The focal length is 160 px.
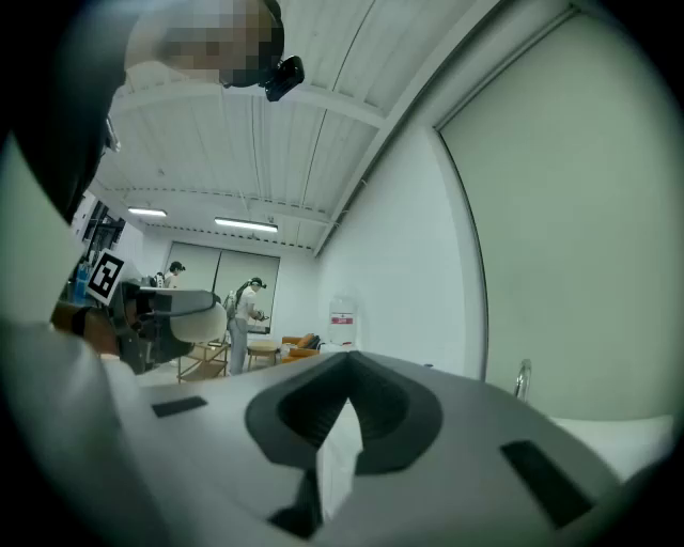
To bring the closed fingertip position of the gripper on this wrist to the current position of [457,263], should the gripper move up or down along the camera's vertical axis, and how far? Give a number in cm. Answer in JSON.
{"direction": "up", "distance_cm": 8.6}

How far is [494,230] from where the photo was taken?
0.605 meters

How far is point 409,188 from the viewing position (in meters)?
1.052

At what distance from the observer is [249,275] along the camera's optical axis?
14.756 feet

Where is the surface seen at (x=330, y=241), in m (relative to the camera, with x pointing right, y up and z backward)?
(-0.346, 0.645, -3.560)

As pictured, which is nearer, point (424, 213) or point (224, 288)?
point (424, 213)

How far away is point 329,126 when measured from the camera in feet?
4.541

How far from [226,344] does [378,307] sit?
1804 mm

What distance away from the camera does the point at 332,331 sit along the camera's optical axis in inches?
57.66

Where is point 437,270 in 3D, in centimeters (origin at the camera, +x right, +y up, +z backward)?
(45.4, -0.1, -74.0)

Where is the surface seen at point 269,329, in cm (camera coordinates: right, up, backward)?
(-218.0, -168.3, -419.9)

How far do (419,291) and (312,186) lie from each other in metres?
2.264

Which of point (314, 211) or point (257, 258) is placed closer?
point (314, 211)

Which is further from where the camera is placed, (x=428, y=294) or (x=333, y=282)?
(x=333, y=282)

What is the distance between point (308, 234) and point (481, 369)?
412.4cm

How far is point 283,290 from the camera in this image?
4.550 metres

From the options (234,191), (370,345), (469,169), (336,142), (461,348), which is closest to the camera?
(461,348)

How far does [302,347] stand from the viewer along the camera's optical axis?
3.114 m

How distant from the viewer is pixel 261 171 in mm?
2015

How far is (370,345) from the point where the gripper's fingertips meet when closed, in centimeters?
127.8

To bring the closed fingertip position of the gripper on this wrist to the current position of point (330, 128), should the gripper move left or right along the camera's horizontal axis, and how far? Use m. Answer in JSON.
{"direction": "left", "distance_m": 0.161}

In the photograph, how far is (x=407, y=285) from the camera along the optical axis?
3.106 feet

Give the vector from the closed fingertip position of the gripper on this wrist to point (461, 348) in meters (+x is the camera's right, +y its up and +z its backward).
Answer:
(0.472, -0.264, -0.428)

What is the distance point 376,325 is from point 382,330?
8.5 centimetres

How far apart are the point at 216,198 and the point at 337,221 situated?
8.113ft

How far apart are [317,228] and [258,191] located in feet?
5.145

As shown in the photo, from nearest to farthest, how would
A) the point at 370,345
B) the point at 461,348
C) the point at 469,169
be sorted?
the point at 461,348 < the point at 469,169 < the point at 370,345
